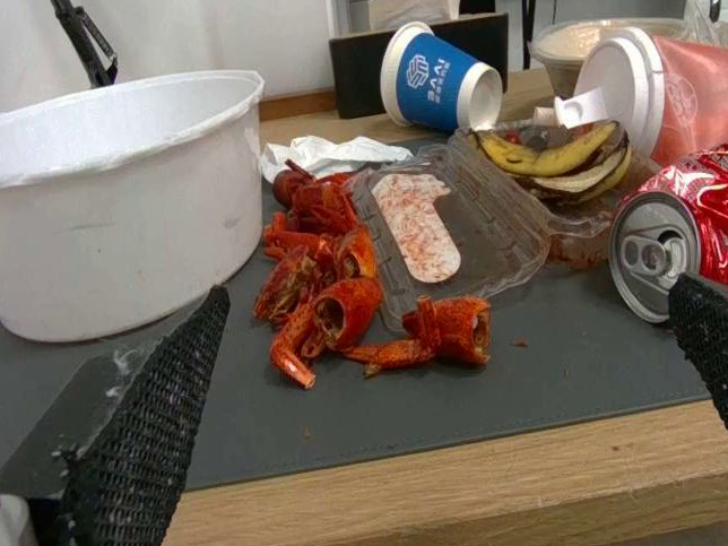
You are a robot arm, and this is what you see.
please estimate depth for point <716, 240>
24.6 cm
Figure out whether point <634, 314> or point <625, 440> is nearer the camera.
Point <625, 440>
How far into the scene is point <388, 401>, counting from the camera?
26.7 cm
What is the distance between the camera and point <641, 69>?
37.9 cm
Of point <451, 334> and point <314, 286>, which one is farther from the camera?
Point <314, 286>
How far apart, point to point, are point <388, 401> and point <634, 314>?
13.5 cm
